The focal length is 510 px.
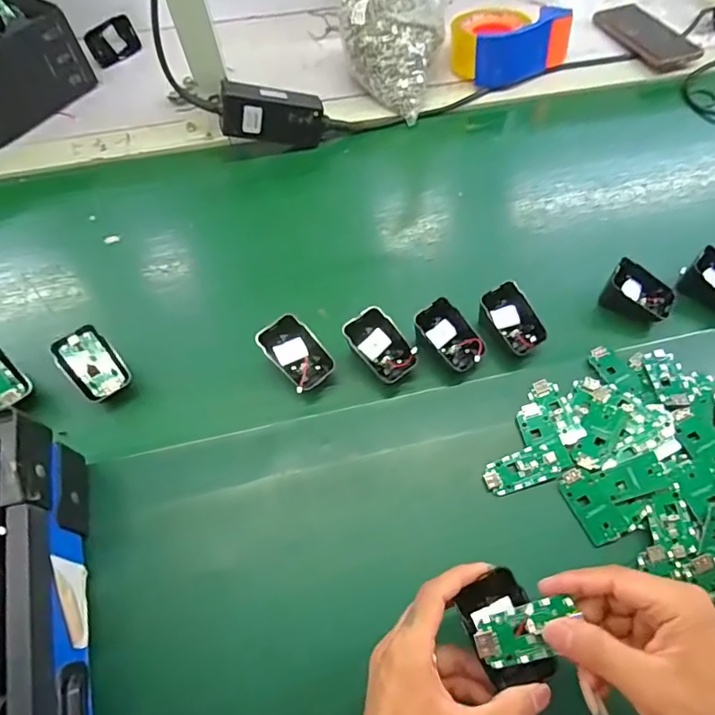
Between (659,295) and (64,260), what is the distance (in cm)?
63.2

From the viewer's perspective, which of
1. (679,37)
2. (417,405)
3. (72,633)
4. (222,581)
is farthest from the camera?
(679,37)

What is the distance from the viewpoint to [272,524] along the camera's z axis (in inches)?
16.58

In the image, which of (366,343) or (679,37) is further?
(679,37)

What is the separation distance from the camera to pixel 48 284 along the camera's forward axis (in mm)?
580

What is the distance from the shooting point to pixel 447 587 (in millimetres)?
295

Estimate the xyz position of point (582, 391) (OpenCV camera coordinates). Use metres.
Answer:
(0.213, 0.033, 0.460)

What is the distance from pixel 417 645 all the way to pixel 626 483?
0.238 m

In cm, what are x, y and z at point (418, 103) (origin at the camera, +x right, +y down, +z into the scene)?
(8.3, -32.5, 68.9)

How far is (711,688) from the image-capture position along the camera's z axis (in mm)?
231

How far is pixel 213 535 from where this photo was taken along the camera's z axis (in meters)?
0.416

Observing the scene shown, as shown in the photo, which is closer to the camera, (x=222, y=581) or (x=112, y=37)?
(x=222, y=581)

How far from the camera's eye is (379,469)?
0.431 metres

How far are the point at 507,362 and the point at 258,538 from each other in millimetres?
287

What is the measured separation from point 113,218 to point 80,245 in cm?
5.2

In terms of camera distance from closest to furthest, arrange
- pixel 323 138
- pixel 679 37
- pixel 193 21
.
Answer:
pixel 193 21, pixel 323 138, pixel 679 37

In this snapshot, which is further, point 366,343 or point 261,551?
point 366,343

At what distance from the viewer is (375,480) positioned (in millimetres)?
429

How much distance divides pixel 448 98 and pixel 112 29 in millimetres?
482

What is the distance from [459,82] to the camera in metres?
0.733

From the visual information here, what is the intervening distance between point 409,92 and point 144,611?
2.127ft

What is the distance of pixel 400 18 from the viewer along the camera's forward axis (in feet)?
2.153

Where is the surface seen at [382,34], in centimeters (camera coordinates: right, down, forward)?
(3.4, -38.8, 65.9)
